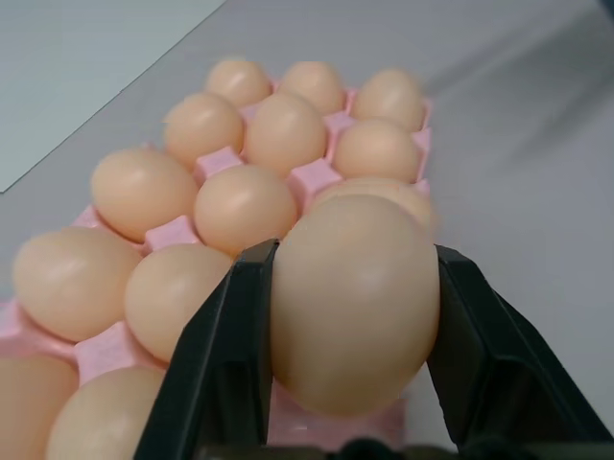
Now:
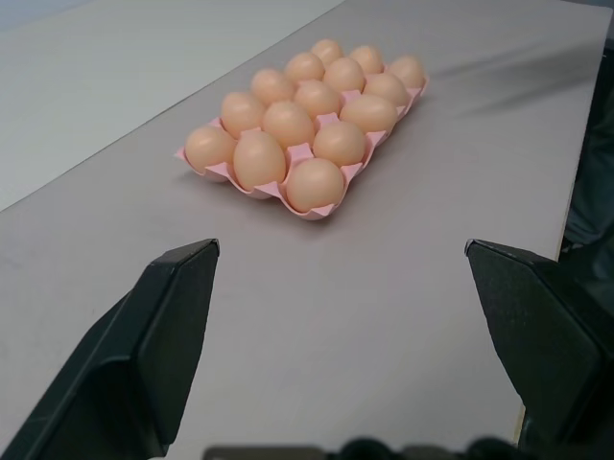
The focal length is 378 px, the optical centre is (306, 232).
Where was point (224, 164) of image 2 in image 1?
out of view
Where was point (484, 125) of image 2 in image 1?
[536, 169]
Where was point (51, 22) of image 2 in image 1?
out of view
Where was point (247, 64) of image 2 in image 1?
[104, 118]
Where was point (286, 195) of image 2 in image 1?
out of view
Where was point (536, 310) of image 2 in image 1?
on the gripper
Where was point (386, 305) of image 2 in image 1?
out of view
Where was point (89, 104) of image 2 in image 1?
out of view
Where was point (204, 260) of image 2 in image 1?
on the gripper
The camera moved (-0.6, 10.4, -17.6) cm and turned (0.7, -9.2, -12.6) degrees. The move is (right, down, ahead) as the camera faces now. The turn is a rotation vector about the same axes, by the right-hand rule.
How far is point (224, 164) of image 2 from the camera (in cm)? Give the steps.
Same point in image 1: out of view, so can't triangulate
Depth by eye: about 28.2 cm
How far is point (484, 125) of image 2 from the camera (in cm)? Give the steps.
Same point in image 1: (536, 169)
Lens distortion: small
Corrected for the turn = (536, 169) rotated by (-0.7, 9.2, 12.6) degrees = (638, 231)
Parallax in x = 638 - 484 = 154 px
Pixels from centre = 638 - 306 = 332 px
Depth = (focal length * move right - pixels from centre * move ahead) / parallax = (378 * (-0.6) - 332 * (-17.6)) / 154 = (-226.8 - (-5843.2)) / 154 = 5616.4 / 154 = 36.5 cm
